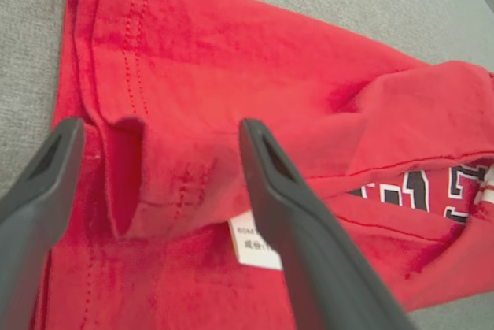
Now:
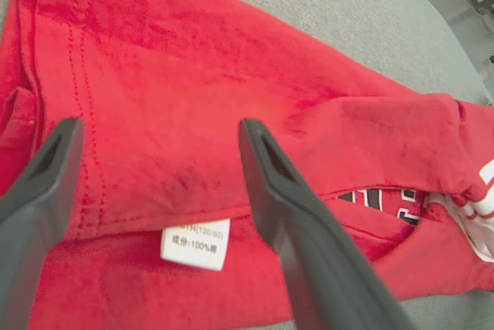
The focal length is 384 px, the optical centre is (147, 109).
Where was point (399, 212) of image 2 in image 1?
[446, 210]
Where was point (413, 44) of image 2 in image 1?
[453, 31]
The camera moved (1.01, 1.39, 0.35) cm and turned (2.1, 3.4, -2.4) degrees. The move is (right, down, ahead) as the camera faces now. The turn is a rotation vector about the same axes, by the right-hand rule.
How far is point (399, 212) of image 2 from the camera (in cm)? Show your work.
Same point in image 1: (446, 210)
Lens distortion: too large to triangulate
Estimated depth ~ 22.9 cm
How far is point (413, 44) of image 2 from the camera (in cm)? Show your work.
Same point in image 1: (453, 31)
Lens distortion: too large to triangulate
Estimated depth ~ 35.3 cm
